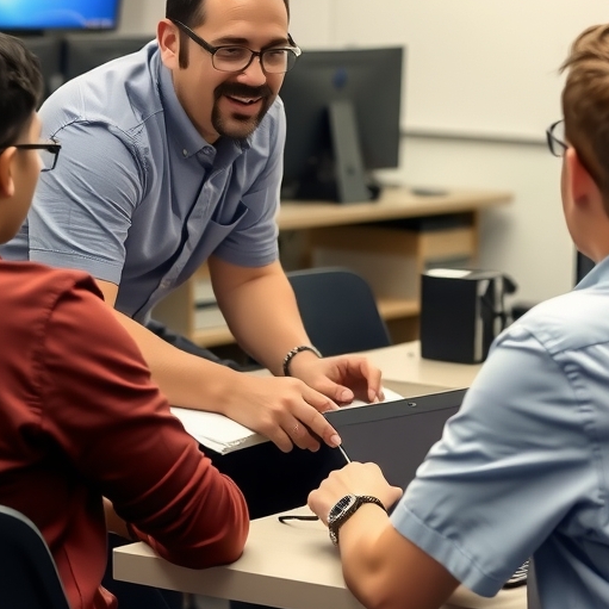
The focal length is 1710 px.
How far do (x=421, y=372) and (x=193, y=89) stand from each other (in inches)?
31.7

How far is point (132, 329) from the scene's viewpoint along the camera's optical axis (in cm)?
262

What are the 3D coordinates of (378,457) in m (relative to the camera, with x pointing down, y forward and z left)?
(0.20, 2.25, -0.10)

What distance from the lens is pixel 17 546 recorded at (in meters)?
1.75

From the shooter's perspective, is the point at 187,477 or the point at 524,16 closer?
the point at 187,477

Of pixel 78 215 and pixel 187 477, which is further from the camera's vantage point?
pixel 78 215

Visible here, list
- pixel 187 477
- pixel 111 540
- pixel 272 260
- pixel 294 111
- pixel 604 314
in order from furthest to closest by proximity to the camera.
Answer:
pixel 294 111 > pixel 272 260 > pixel 111 540 > pixel 187 477 > pixel 604 314

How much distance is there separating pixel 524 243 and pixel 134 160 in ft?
11.6

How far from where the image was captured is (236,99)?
2.83 m

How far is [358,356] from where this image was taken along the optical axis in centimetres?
274

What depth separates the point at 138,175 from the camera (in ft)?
9.23

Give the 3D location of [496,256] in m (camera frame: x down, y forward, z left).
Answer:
(-0.17, 6.25, -0.71)

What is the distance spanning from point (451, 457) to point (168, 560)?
0.53 meters

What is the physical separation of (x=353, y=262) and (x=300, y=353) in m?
3.15

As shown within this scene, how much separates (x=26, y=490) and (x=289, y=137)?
3.69m

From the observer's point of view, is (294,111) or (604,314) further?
(294,111)

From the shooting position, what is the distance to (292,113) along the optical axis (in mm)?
5496

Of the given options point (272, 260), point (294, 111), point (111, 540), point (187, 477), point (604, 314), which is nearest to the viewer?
point (604, 314)

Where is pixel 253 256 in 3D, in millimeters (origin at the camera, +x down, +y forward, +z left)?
(-88, 3156, 94)

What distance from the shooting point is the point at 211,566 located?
2003 mm

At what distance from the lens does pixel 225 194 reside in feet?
10.00

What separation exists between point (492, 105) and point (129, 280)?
3.31m

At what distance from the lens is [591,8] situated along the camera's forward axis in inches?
230
